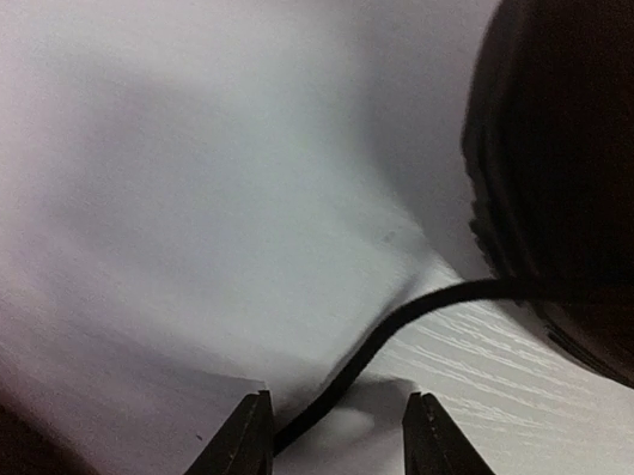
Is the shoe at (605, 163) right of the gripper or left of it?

right

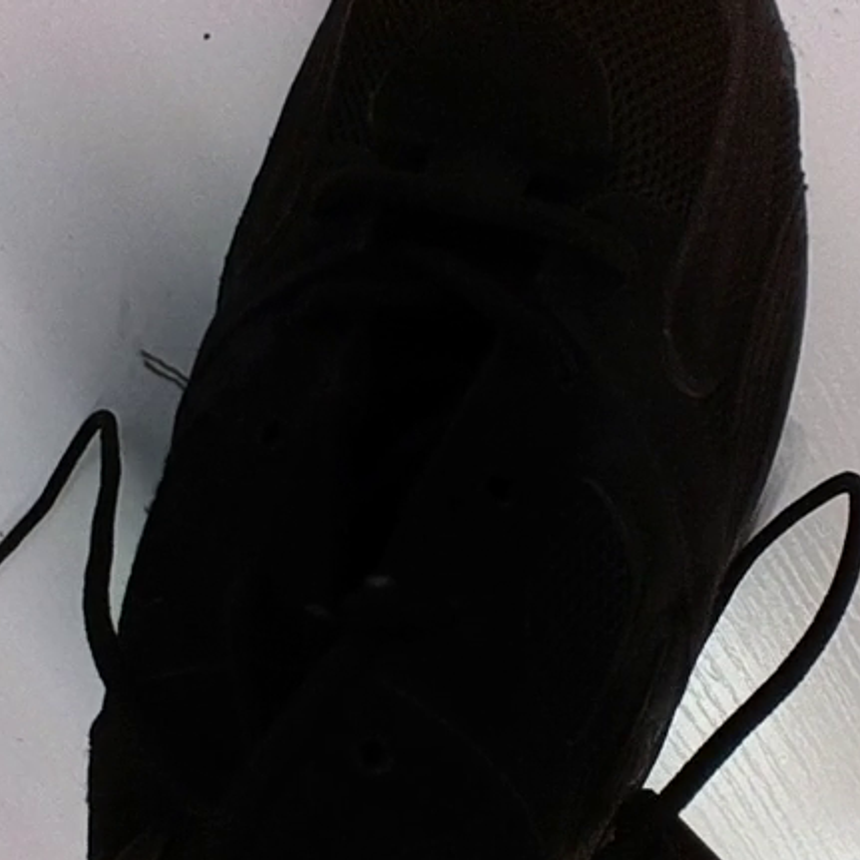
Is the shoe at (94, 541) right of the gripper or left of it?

left

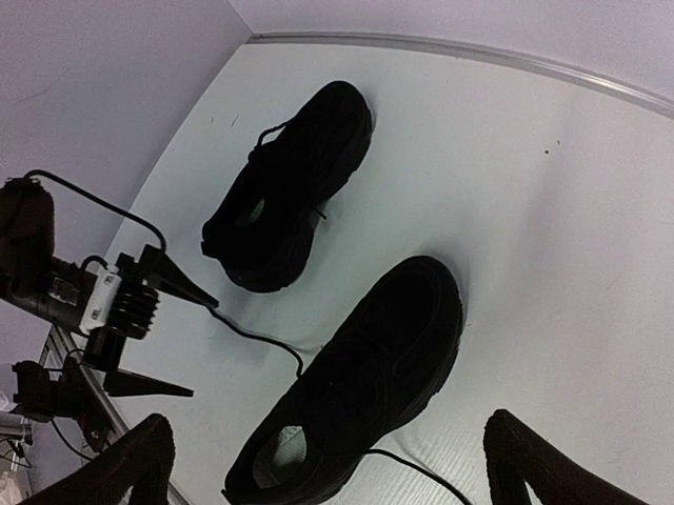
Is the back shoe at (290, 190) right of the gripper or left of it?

left

